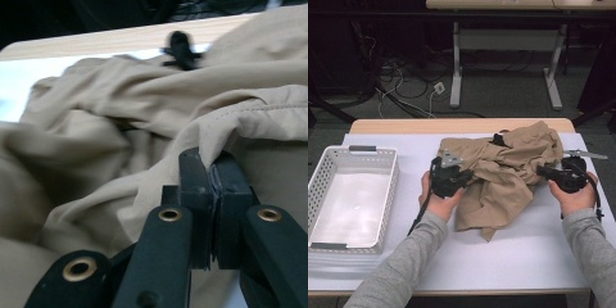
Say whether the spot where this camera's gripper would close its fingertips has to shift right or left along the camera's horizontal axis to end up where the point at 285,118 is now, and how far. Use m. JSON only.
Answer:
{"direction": "right", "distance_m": 0.030}

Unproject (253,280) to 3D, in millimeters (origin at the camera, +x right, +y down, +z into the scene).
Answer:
(26, 33, 70)

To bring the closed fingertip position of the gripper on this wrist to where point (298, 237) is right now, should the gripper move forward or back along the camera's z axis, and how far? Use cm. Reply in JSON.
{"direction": "back", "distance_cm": 5.1}

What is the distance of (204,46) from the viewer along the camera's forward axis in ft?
1.042

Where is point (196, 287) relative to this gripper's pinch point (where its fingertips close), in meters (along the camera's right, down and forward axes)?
(0.006, 0.073, 0.053)

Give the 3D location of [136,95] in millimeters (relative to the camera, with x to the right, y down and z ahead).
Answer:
(-13, -44, 213)

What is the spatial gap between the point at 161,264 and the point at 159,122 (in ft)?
0.531

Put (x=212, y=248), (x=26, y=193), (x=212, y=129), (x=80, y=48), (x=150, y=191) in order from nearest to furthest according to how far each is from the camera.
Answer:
1. (x=212, y=248)
2. (x=212, y=129)
3. (x=150, y=191)
4. (x=26, y=193)
5. (x=80, y=48)

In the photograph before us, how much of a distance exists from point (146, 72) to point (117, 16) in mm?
1486

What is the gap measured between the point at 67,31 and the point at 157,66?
1469mm

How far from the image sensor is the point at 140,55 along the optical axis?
1.191ft

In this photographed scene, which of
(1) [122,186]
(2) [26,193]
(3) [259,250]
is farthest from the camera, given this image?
(2) [26,193]

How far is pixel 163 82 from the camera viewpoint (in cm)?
20.6

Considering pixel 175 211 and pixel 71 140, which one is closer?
pixel 175 211

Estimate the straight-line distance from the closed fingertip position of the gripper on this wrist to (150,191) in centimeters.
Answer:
3.4

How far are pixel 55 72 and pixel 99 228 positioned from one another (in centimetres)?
32.3

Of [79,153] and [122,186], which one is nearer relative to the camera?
[122,186]

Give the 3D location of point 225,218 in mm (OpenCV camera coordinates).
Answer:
(20, 18, 76)

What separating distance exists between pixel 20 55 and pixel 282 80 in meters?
0.533

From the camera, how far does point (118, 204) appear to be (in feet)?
0.542

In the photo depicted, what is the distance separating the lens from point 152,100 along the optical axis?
0.696 ft

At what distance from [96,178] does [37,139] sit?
0.049 metres

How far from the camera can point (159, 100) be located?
8.33 inches

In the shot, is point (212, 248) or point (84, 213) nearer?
point (212, 248)

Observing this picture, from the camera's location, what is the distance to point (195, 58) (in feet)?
0.796

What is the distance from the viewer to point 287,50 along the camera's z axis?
20.5 cm

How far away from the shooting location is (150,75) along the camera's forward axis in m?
0.216
